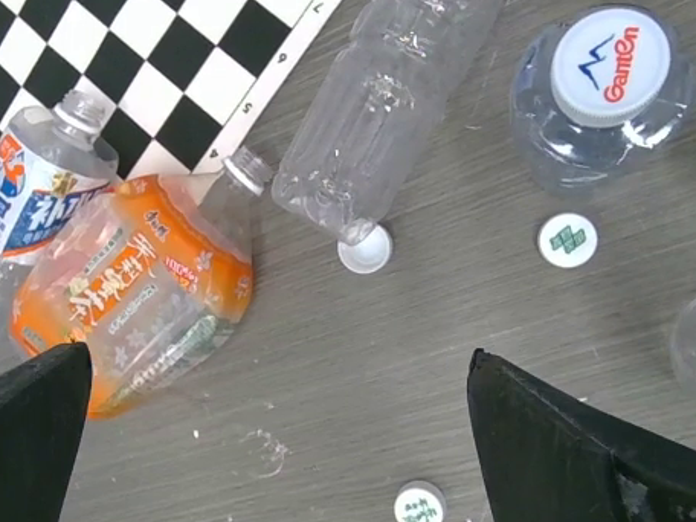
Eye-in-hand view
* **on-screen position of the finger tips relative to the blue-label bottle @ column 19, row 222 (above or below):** below
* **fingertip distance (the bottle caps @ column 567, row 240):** 25.5 centimetres
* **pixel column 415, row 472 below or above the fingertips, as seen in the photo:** below
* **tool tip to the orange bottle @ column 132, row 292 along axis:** 17.4 centimetres
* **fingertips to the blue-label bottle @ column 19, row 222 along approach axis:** 21.4 centimetres
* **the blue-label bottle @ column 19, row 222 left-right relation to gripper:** left
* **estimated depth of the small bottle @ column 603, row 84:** 18.8 centimetres
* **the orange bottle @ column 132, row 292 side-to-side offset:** left: 9.3 centimetres
